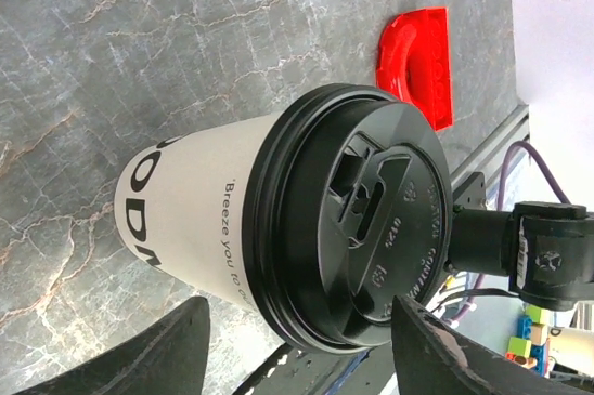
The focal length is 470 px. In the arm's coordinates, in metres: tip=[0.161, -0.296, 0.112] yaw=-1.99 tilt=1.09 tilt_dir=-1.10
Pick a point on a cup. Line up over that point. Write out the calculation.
Cup: pixel (282, 208)
Spot straight below the gripper: (298, 306)
Gap right in the image ≈ -0.016 m
Gap up in the image ≈ 0.032 m
Image right, in the arm's axes = (cos(yaw), sin(yaw)) = (cos(-1.99), sin(-1.99)) = (-0.407, -0.913)
Image up, in the arm's axes = (-sin(yaw), cos(yaw)) = (0.913, -0.407)
Move = gap right * image right + gap up * image up = -0.016 * (-0.407, -0.913) + 0.032 * (0.913, -0.407) = (0.036, 0.002) m
Goal = tip + move = (0.161, -0.296) + (0.036, 0.002) = (0.197, -0.294) m
Distance to move = sqrt(0.036^2 + 0.002^2) = 0.036 m
Lined up before moving (within 0.02 m)? 0.036 >= 0.02, so no
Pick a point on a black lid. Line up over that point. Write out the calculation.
Black lid: pixel (356, 235)
Spot straight below the gripper: (298, 306)
Gap right in the image ≈ 0.008 m
Gap up in the image ≈ 0.023 m
Image right, in the arm's axes = (cos(yaw), sin(yaw)) = (cos(-1.99), sin(-1.99)) = (-0.407, -0.913)
Image up, in the arm's axes = (-sin(yaw), cos(yaw)) = (0.913, -0.407)
Move = gap right * image right + gap up * image up = 0.008 * (-0.407, -0.913) + 0.023 * (0.913, -0.407) = (0.018, -0.017) m
Goal = tip + move = (0.161, -0.296) + (0.018, -0.017) = (0.179, -0.313) m
Distance to move = sqrt(0.018^2 + (-0.017)^2) = 0.025 m
Lined up before moving (within 0.02 m)? 0.025 >= 0.02, so no
